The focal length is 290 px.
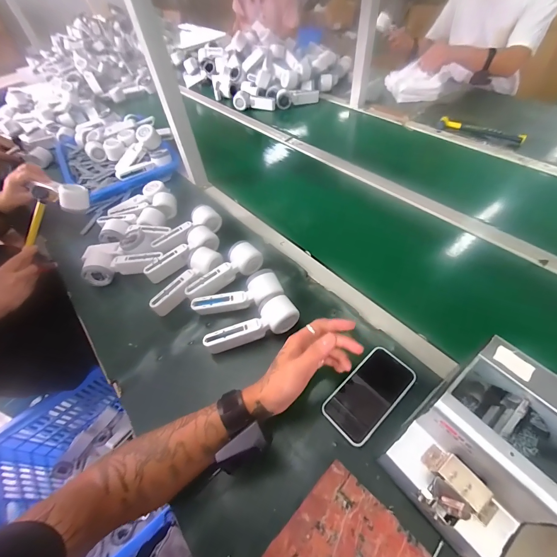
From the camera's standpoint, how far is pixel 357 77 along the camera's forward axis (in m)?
1.015

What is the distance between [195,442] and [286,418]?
0.137 meters

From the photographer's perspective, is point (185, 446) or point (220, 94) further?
point (220, 94)

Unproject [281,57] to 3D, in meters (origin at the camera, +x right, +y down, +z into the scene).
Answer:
(0.012, -0.884, 1.142)

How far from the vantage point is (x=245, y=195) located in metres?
0.780

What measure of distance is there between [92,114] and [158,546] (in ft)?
4.438

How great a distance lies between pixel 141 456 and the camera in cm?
35.4

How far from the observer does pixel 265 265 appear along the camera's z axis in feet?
1.984

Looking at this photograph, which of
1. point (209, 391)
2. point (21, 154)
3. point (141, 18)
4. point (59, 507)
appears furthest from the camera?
point (21, 154)

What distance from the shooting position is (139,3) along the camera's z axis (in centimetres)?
54.9

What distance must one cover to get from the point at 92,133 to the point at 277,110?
2.213ft

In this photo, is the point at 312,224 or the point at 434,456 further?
the point at 312,224

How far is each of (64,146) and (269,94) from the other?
0.764 meters

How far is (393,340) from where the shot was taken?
489mm

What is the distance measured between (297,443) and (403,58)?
5.326 ft

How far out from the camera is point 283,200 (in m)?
0.731

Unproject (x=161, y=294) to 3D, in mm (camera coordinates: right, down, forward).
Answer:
(-228, 31, 555)

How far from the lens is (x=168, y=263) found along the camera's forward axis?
0.615 metres

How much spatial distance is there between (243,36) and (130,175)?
33.81 inches

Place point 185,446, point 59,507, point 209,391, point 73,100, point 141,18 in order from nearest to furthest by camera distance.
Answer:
1. point 59,507
2. point 185,446
3. point 209,391
4. point 141,18
5. point 73,100

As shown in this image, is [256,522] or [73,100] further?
[73,100]

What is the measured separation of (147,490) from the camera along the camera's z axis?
34.0 centimetres

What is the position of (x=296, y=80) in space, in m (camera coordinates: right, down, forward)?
(0.072, -0.775, 1.119)
